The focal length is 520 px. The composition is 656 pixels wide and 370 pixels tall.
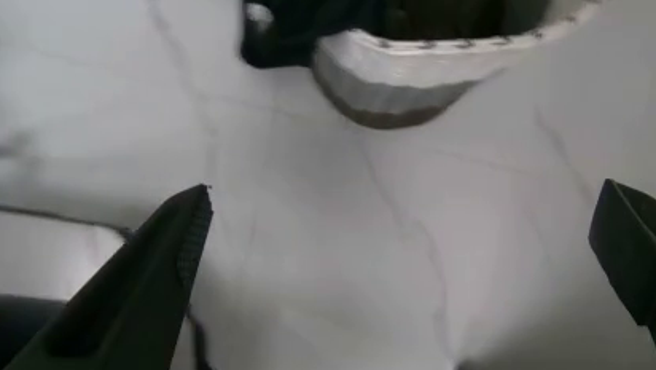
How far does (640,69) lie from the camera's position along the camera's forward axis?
3.733 feet

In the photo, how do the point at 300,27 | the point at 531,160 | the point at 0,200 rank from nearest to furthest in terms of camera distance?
the point at 300,27, the point at 0,200, the point at 531,160

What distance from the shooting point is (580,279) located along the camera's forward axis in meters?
1.02

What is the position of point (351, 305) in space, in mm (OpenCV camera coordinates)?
(41, 211, 900)

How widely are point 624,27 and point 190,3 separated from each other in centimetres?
93.8

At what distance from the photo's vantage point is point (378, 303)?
2.987 feet

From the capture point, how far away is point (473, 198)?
98.6 centimetres

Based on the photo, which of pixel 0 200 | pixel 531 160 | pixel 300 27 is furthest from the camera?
pixel 531 160

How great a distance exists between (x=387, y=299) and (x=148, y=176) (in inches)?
17.86

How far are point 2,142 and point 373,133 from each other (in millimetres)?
590

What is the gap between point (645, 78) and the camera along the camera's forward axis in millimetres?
1138

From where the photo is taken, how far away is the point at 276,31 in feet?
1.67

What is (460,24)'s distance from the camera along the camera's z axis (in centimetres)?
90.0

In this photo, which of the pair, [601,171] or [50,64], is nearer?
[50,64]

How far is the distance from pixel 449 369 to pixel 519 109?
53.4cm

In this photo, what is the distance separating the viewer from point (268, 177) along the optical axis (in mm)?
898

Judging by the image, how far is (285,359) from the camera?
0.86 m

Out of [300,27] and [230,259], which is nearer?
[300,27]

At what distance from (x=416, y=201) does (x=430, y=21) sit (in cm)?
33.3

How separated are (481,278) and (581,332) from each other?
0.26 metres

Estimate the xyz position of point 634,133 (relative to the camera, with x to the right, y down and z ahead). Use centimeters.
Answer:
(68.0, -11.5, 110.8)

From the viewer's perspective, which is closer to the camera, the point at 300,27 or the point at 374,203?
the point at 300,27

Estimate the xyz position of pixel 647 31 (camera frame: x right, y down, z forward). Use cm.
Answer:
(73.8, -35.6, 116.1)
